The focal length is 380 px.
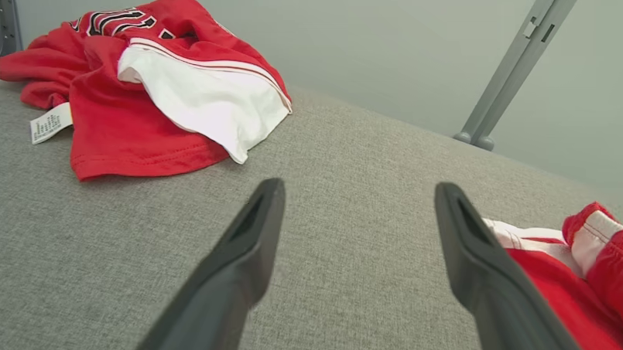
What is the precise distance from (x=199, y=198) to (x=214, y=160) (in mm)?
37

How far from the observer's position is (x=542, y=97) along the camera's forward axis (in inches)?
26.03

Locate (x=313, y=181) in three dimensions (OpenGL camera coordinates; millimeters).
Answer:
(2, -5, -287)

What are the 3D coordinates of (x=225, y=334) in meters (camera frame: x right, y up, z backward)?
(-0.016, -0.030, -0.071)

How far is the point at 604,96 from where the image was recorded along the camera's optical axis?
63.7cm

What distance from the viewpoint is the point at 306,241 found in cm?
24.1

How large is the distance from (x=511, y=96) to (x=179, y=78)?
613mm

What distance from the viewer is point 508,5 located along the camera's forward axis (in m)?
0.575

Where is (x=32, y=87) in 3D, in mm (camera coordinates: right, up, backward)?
(-195, 62, -277)

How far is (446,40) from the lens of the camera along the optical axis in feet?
2.024

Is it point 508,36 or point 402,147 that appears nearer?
point 402,147

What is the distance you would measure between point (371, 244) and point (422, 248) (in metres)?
0.039

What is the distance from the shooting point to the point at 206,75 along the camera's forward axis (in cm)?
29.7

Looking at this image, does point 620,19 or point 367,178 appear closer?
point 367,178

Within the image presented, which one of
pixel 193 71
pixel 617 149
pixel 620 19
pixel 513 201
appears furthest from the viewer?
pixel 617 149

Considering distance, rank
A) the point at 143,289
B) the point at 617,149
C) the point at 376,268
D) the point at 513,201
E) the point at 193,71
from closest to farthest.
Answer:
the point at 143,289
the point at 376,268
the point at 193,71
the point at 513,201
the point at 617,149

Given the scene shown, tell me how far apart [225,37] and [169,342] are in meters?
0.324

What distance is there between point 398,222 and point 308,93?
20.4 cm

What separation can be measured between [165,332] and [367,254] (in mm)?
191

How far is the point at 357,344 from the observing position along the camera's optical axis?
19.9cm

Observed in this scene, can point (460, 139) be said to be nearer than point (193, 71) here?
No

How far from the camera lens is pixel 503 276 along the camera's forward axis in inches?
2.98

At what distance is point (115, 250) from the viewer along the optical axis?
20.8 centimetres
